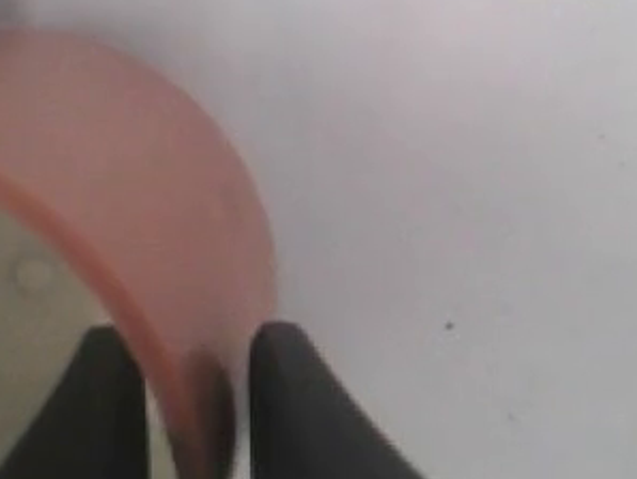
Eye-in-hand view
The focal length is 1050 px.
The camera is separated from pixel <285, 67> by 17.2 cm.
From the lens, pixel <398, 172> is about 17.5 cm away.
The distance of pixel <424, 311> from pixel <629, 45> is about 5.3 cm.
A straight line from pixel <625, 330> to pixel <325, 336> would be 4.8 cm long.
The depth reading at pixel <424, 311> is 18.0 cm.
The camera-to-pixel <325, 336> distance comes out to 18.1 cm.
